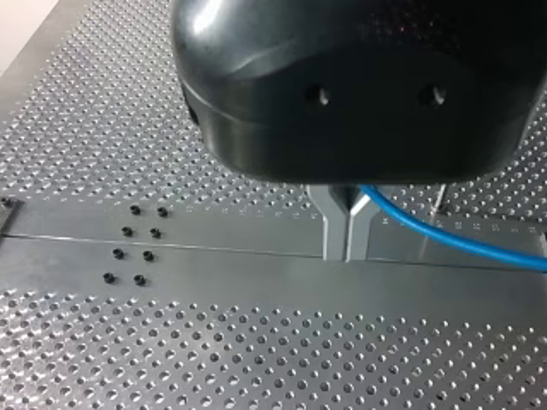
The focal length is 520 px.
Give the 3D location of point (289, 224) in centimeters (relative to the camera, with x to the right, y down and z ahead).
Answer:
(1.8, 2.2, 56.8)

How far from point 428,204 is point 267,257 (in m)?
0.196

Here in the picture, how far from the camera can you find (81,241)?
22.02 inches

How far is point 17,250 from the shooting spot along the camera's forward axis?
55.3 cm

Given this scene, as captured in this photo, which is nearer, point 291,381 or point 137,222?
point 291,381

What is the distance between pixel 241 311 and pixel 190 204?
6.07 inches

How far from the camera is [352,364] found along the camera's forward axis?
1.500 feet

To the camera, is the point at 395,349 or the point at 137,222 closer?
the point at 395,349

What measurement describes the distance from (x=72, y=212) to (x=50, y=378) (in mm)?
192

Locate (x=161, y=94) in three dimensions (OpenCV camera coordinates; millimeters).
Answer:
(-152, -150, 728)

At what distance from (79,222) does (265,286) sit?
21.8 centimetres

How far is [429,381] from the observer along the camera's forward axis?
17.53 inches

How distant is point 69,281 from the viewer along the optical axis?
1.725 ft

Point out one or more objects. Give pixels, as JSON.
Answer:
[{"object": "blue cable", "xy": [489, 251]}]

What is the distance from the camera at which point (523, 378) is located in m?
0.442

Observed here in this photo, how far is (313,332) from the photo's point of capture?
480 millimetres

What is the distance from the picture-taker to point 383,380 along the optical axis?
17.71 inches

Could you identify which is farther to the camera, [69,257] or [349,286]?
[69,257]
